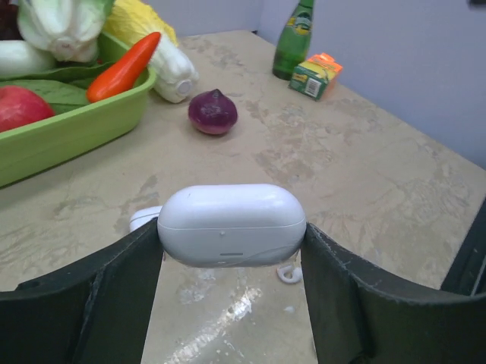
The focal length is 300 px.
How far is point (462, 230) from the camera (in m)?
0.436
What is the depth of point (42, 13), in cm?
34.8
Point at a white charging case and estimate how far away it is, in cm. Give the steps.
Position in the image: (231, 224)
Endpoints: (158, 227), (305, 224)
Apparent size = sqrt((305 - 158)^2 + (227 - 224)^2) = 147 px
Real size ≈ 6.4 cm
Depth = focal length * real size / apparent size = 300 * 6.4 / 147 = 13.1 cm
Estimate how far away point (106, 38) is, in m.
0.450
